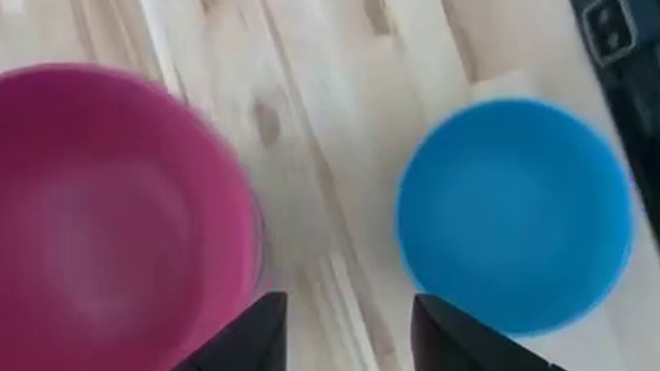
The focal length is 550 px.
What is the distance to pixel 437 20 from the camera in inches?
17.24

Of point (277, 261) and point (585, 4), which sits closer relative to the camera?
point (277, 261)

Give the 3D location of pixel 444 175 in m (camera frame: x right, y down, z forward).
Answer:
(0.083, -0.007, 0.406)

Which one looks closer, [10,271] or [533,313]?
[10,271]

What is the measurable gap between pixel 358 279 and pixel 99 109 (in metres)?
0.23

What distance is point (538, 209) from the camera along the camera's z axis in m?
0.40

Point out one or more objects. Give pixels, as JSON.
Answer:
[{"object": "magenta pink bowl", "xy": [62, 239]}]

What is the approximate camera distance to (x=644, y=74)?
1.309 feet

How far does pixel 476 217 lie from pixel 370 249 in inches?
3.23

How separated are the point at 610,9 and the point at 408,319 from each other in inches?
10.54

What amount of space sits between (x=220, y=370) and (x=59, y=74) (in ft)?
0.61

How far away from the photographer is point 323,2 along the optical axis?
43.6 cm

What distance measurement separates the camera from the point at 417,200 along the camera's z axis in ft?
1.31

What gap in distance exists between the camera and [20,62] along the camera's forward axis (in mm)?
419

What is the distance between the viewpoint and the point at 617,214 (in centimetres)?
35.8

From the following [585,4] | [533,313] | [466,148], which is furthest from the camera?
[585,4]

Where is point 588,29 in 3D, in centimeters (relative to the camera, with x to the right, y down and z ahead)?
(19.6, -11.8, 42.9)

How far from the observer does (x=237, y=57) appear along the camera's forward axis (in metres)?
0.43
